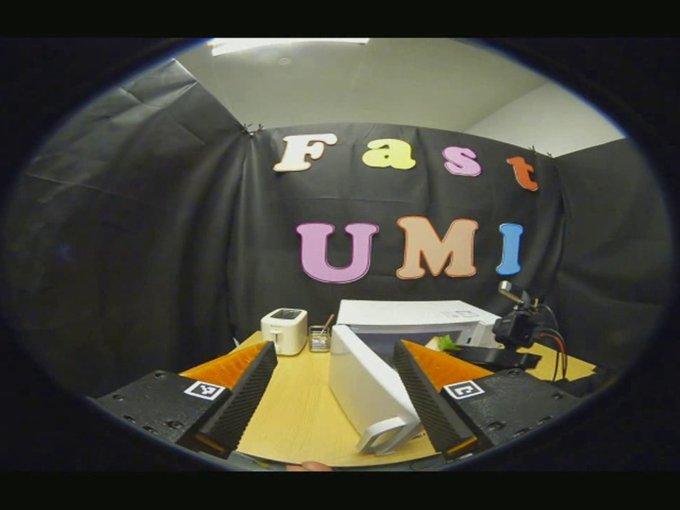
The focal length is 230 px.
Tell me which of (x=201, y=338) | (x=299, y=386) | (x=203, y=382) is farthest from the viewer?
(x=201, y=338)

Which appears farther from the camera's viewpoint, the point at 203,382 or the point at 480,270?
the point at 480,270

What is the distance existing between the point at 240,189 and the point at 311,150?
1.215 ft

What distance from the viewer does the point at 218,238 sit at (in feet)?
2.783

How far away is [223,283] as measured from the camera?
0.876 meters

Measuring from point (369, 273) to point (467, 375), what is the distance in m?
0.792

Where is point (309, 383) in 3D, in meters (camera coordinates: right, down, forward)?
(-0.085, 0.407, 0.533)

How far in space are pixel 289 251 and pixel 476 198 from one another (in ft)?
2.774

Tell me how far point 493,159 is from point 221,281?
1.429 metres

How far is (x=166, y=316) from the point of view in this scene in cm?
57.9

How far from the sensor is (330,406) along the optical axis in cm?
42.4

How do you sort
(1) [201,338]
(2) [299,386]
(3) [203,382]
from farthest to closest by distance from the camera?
1. (1) [201,338]
2. (2) [299,386]
3. (3) [203,382]

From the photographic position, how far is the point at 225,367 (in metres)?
0.093

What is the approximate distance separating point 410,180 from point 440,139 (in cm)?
31.5

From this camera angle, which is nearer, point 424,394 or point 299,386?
point 424,394

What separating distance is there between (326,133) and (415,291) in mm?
872

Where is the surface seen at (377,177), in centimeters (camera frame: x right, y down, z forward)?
(15.6, -36.9, 88.8)

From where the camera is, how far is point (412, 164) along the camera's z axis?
34.67 inches

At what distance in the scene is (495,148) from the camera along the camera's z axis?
2.717 feet

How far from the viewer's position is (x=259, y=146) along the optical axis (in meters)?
0.908

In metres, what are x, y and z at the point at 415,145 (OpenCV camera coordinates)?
(0.341, -0.563, 0.872)

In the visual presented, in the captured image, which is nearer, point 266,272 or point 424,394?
point 424,394

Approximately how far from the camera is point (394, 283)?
859 millimetres
